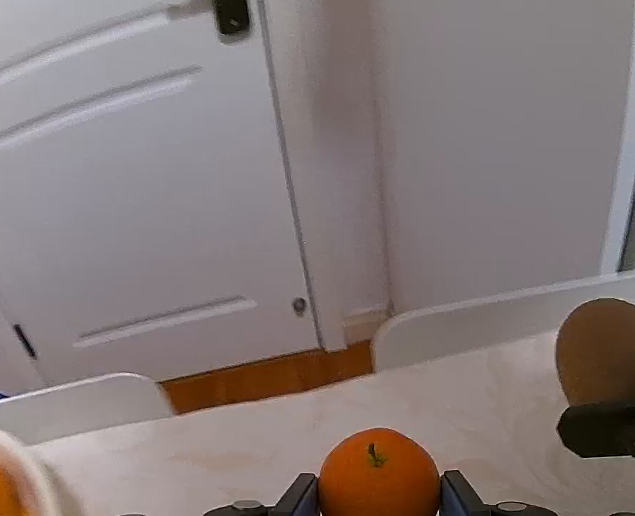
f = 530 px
Behind the white bowl at pixel x=42, y=485, at a greater camera distance, sits the surface at x=154, y=215, by 93 centimetres.
